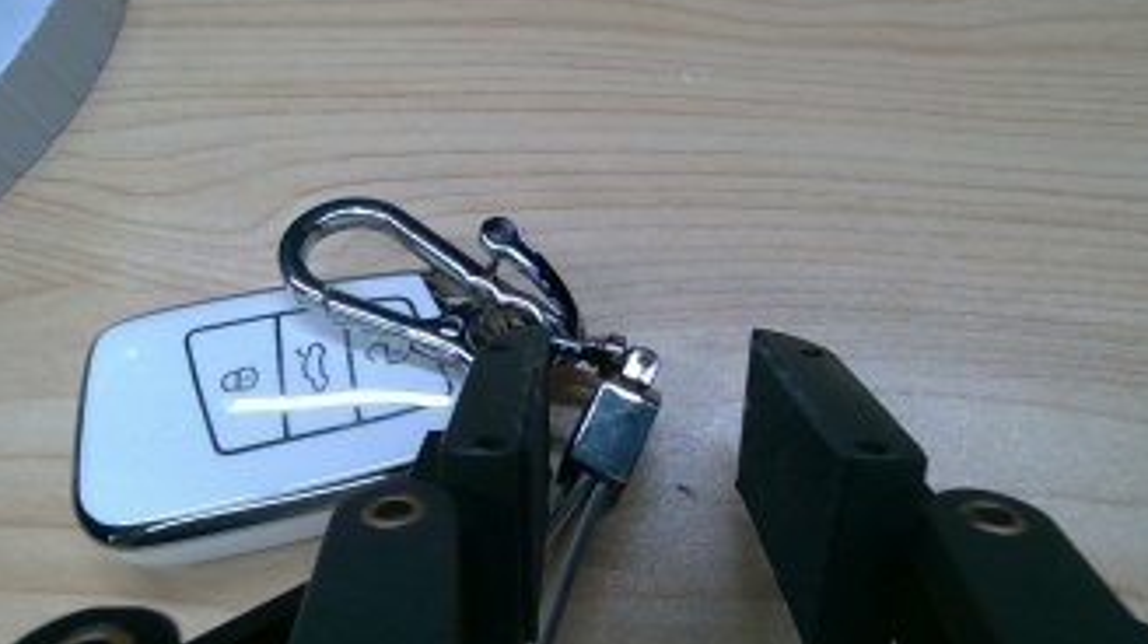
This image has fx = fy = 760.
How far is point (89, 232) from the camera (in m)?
0.14
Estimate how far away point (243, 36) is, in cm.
16.4
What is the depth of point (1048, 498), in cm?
11.3
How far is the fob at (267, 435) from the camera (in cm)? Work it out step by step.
Physical span ≈ 3.8 cm
Edge pixels: (240, 299), (288, 539)
Apparent span = √((288 - 240)² + (539 - 299)²) = 245 px
Distance from the camera = focal length × physical span / apparent span = 760 × 3.8 / 245 = 11.8 cm
